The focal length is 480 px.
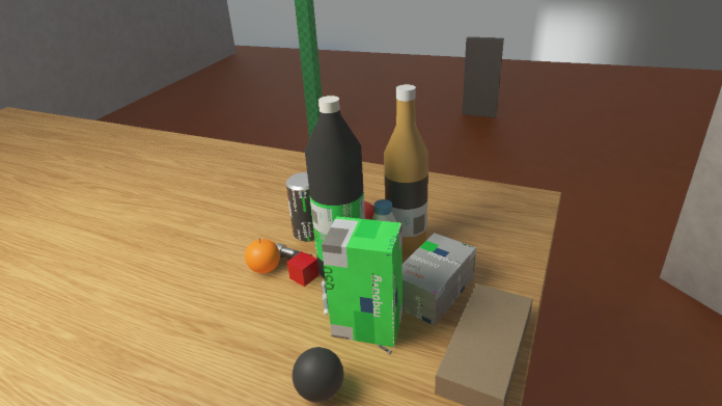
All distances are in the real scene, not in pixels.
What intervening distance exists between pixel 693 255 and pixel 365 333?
5.461 ft

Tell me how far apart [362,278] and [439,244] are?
7.95 inches

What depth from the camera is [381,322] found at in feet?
2.230

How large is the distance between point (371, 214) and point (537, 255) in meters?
0.302

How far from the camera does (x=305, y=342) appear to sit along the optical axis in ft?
2.348

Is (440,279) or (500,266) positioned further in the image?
(500,266)

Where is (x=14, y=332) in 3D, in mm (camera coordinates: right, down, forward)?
(-552, 207, 757)

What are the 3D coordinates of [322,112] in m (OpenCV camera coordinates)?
(-0.057, -0.132, 0.701)

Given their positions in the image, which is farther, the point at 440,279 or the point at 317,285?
the point at 317,285

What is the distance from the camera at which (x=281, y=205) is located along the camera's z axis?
1.056 meters

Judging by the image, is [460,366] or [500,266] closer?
[460,366]

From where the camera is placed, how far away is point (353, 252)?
2.061ft

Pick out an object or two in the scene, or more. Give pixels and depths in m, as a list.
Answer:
- box (364, 279): 0.647 m
- bottle (333, 172): 0.715 m

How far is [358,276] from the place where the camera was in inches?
25.47

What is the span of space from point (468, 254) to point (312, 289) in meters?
0.263

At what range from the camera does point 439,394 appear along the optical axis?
0.627 m

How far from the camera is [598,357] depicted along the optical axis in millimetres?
1663

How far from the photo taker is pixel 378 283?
64.5 cm
